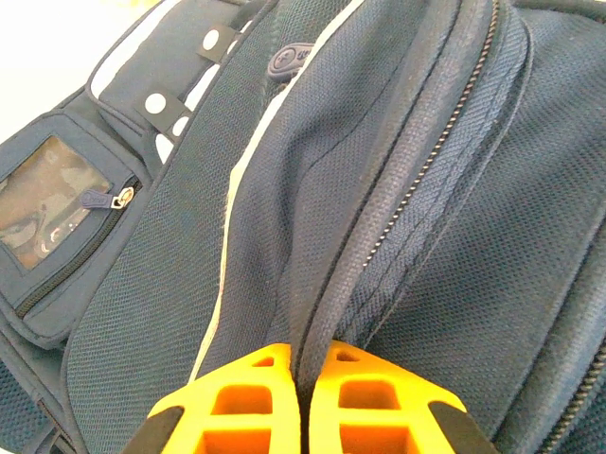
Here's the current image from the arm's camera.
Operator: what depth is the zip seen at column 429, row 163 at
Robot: About 7 centimetres.
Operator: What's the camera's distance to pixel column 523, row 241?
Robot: 9 centimetres.
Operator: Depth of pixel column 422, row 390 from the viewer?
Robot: Estimated at 7 centimetres.
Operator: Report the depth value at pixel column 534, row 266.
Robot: 8 centimetres, roughly.
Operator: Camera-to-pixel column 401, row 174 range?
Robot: 7 centimetres.
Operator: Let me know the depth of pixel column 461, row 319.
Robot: 8 centimetres.
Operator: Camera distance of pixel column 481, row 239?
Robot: The depth is 9 centimetres.
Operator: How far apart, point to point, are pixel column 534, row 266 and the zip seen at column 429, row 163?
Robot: Approximately 3 centimetres.
